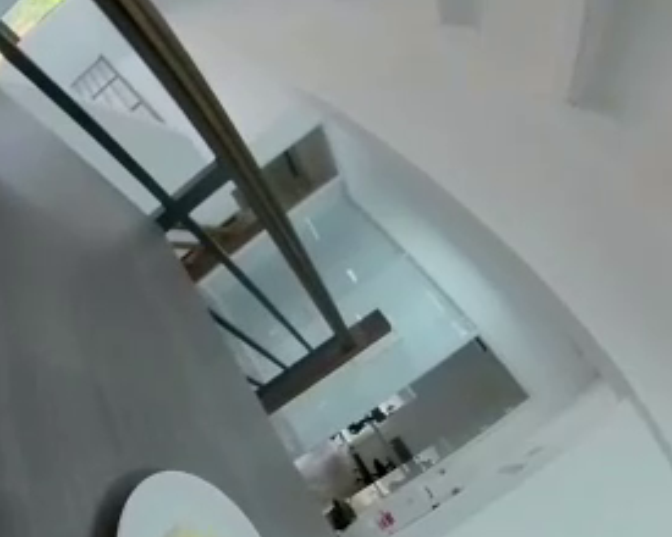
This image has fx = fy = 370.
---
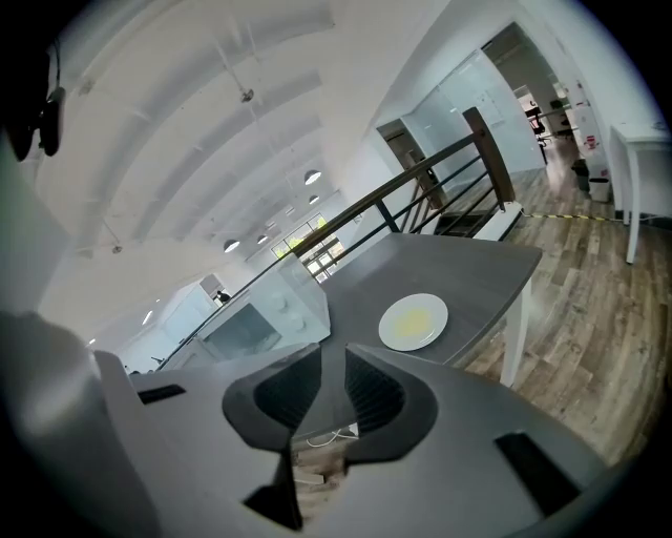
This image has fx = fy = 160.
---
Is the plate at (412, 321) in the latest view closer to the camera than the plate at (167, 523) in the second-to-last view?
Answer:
no
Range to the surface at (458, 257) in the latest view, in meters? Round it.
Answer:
0.4
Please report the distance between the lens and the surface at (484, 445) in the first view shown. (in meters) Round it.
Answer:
3.1
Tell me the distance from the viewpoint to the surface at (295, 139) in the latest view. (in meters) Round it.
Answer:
3.8
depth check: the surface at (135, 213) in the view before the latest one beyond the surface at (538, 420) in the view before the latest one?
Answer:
no
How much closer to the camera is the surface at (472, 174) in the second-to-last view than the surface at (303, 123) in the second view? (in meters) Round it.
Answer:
0.5
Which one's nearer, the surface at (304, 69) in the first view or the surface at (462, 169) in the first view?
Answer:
surface at (462, 169) in the first view
